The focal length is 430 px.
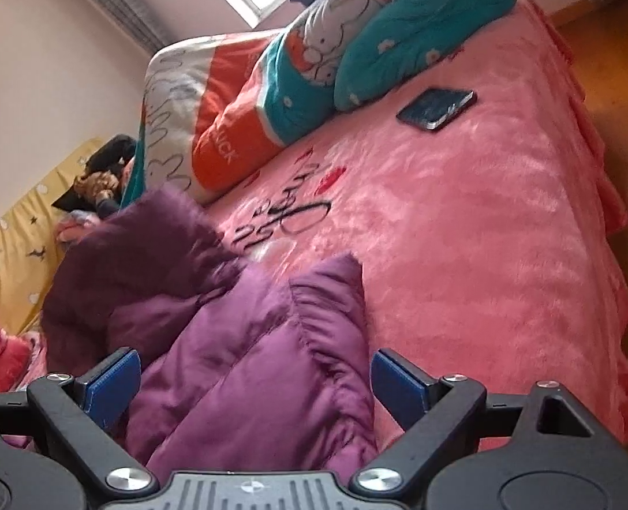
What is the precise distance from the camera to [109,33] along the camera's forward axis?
6.796ft

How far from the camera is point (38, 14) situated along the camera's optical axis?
1.79 m

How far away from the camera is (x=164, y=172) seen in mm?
936

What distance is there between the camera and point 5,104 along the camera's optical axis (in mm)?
1610

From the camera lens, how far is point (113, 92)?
2030mm

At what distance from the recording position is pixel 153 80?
1020 mm

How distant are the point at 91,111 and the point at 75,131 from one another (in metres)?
0.15

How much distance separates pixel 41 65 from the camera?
1.77 m

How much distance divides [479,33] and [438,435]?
23.66 inches

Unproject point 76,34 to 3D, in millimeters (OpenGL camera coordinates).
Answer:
(-1305, 1271, -1934)

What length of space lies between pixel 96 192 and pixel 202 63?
0.81 m

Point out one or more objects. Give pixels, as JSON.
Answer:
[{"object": "dark phone", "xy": [437, 108]}]

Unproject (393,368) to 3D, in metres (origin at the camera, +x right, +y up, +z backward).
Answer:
(0.024, -0.033, -0.122)

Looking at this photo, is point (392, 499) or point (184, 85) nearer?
point (392, 499)

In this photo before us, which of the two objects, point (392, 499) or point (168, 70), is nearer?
point (392, 499)

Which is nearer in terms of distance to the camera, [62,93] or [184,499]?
[184,499]

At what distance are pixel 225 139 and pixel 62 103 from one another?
156.8 centimetres

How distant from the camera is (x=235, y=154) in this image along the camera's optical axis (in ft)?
2.71
